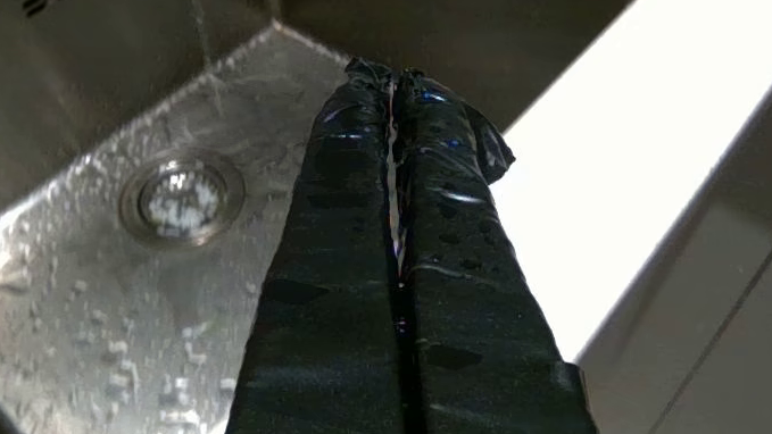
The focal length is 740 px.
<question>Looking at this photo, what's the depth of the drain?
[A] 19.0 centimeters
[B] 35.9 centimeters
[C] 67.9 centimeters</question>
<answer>C</answer>
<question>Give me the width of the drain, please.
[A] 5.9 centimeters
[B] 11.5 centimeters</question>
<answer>B</answer>
